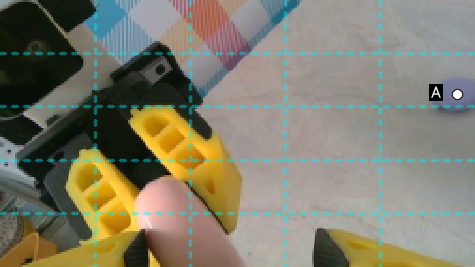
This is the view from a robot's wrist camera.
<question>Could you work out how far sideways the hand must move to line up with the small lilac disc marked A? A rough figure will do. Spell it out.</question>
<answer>right thirty centimetres</answer>
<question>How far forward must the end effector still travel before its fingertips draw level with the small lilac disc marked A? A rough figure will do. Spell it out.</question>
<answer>thirty-one centimetres</answer>
